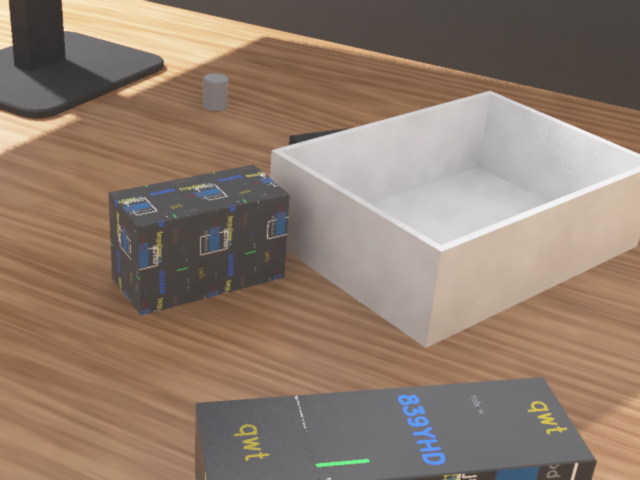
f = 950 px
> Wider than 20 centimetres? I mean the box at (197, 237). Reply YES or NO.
NO
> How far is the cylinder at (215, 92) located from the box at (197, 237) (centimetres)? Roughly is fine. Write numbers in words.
thirty-seven centimetres
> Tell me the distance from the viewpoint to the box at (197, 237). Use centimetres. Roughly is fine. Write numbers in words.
sixty-eight centimetres
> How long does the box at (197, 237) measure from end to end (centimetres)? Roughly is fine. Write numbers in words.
thirteen centimetres
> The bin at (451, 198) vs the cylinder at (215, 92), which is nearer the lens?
the bin
